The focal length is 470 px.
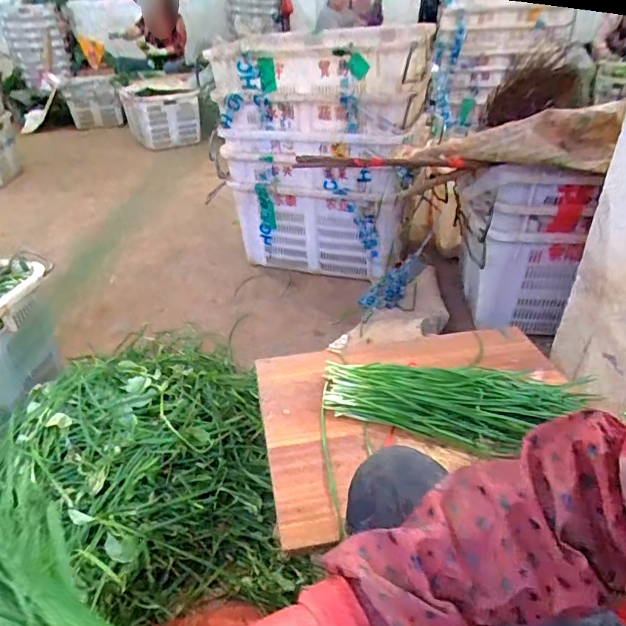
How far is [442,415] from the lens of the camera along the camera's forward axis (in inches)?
29.36

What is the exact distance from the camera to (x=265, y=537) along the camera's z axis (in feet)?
2.947

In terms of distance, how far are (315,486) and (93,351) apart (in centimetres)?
104.9

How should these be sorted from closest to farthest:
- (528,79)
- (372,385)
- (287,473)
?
1. (287,473)
2. (372,385)
3. (528,79)

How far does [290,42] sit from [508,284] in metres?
1.017

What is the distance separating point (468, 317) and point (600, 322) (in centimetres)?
53.8

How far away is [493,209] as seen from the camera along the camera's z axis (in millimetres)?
1142

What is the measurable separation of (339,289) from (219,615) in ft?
3.619

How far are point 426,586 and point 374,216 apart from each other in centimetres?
132.8

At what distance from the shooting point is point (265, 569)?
2.773ft

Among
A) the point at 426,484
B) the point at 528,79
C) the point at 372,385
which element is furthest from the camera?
the point at 528,79

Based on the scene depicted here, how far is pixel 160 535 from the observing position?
0.838 meters

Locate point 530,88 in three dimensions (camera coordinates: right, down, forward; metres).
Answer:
(0.568, -0.586, 1.236)

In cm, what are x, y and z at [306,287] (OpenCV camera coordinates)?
(-2.5, -9.2, 170.7)

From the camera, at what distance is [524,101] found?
4.118ft

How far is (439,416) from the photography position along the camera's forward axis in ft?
2.450

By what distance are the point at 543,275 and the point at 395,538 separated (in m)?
1.108

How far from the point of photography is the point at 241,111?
4.887ft

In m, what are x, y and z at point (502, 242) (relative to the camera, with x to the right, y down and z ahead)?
(0.478, -0.177, 1.192)

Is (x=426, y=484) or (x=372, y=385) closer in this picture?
(x=426, y=484)

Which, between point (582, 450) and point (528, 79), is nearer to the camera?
point (582, 450)

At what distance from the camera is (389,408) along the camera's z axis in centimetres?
76.1

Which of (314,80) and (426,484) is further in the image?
(314,80)
